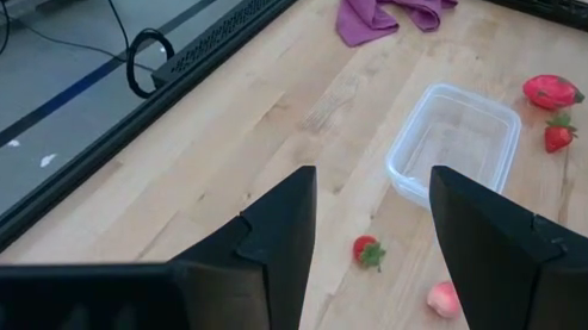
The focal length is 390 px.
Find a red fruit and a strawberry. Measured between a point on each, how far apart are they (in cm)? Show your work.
Red fruit: pixel (549, 89), depth: about 53.3 cm
Strawberry: pixel (559, 132), depth: about 48.9 cm
Gap across the image: about 5.9 cm
Depth gap = 53.3 - 48.9 = 4.4 cm
Distance = sqrt(gap across the image^2 + depth gap^2) = sqrt(5.9^2 + 4.4^2) = 7.4 cm
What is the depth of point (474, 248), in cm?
7.9
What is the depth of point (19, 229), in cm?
38.0
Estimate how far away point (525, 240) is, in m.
0.06
